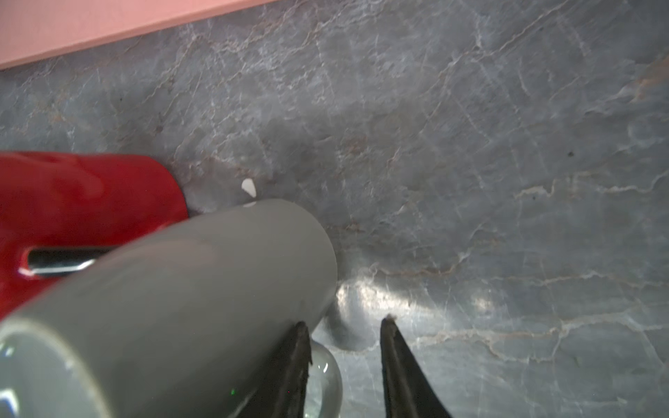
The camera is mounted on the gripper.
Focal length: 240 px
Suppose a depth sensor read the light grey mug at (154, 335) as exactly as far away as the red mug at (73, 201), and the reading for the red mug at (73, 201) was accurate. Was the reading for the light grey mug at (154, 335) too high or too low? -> too high
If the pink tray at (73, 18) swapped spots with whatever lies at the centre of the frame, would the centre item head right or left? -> left
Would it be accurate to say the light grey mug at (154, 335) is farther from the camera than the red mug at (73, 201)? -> no
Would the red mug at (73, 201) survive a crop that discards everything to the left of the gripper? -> no
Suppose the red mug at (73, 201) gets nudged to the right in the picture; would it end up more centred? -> yes
